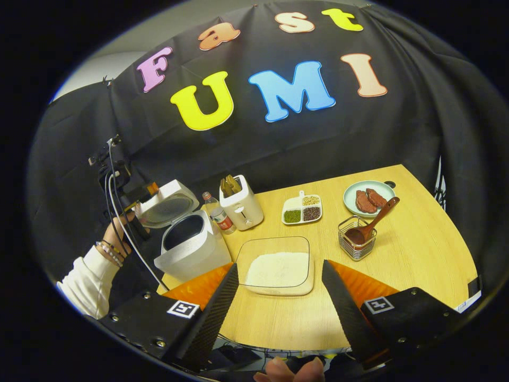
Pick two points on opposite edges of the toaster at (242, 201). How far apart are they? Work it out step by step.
Real span ≈ 13.1 cm
Opposite edges: (225, 212), (254, 195)
Span in the image = sqrt((254 - 225)^2 + (212 - 195)^2) = 34 px
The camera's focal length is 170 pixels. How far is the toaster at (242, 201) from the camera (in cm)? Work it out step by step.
Distance = focal length * real span / span in the image = 170 * 13.1 / 34 = 65.5 cm
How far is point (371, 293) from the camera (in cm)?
8.0
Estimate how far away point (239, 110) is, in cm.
69.3
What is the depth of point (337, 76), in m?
0.548
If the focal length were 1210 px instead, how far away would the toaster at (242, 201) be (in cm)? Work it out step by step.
Distance = focal length * real span / span in the image = 1210 * 13.1 / 34 = 466.2 cm
